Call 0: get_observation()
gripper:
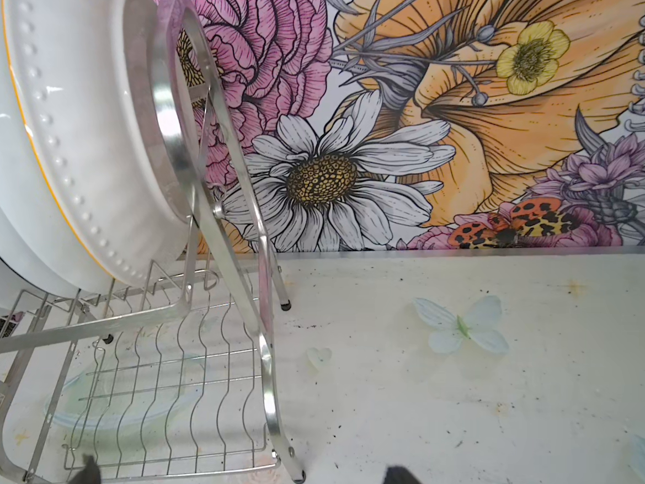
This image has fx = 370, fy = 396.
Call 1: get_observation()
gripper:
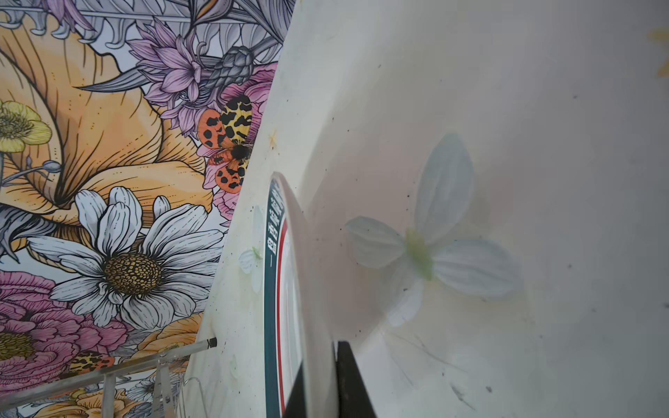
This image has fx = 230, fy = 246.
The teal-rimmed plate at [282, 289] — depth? It's about 0.176 metres away.
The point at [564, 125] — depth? It's about 0.102 metres away.
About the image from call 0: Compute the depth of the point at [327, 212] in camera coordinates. I'd estimate 0.609 metres.
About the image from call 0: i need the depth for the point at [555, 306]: The point at [555, 306] sits about 0.539 metres away.
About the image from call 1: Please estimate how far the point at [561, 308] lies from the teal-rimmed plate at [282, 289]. Approximately 0.155 metres.
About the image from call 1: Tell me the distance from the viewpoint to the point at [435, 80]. Roughly 0.147 metres.
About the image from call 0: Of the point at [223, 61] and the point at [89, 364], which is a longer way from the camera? The point at [89, 364] sits farther back.
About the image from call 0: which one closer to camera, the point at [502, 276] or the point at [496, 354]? I'd say the point at [496, 354].
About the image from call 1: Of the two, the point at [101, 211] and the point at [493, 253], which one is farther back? The point at [101, 211], it's more distant.
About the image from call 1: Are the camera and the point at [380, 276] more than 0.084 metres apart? yep
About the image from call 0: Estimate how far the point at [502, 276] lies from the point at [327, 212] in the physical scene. Roughly 0.255 metres in a straight line.
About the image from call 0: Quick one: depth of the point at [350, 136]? It's roughly 0.519 metres from the lens.
